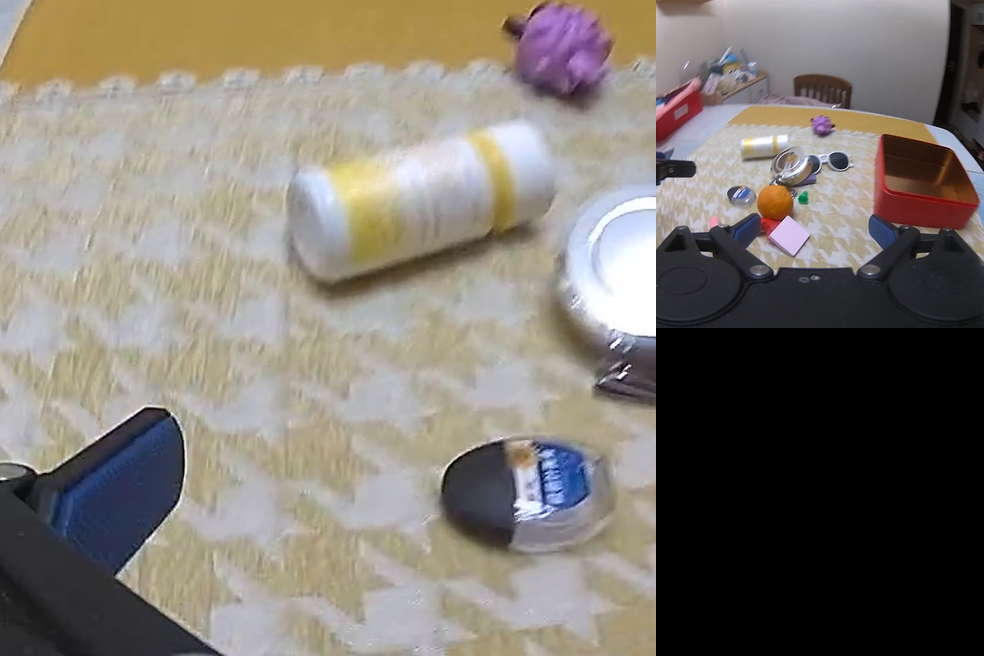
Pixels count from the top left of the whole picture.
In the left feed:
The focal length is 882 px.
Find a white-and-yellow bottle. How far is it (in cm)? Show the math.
Location: (418, 199)
Opposite edges: (287, 234), (556, 172)
Apparent size = sqrt((556 - 287)^2 + (234 - 172)^2) = 276 px
Real size: about 11.5 cm
Depth = focal length * real size / apparent size = 882 * 11.5 / 276 = 36.8 cm
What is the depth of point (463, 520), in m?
0.260
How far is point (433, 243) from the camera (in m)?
0.354
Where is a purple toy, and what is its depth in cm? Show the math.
Location: (561, 47)
Opposite edges: (514, 50), (610, 50)
Apparent size = 610 - 514 = 96 px
Real size: about 5.4 cm
Depth = focal length * real size / apparent size = 882 * 5.4 / 96 = 49.6 cm
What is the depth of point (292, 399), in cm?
30.1
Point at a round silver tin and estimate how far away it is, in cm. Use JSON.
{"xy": [647, 267], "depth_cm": 32.7}
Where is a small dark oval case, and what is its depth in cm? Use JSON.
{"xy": [529, 489], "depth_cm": 26.1}
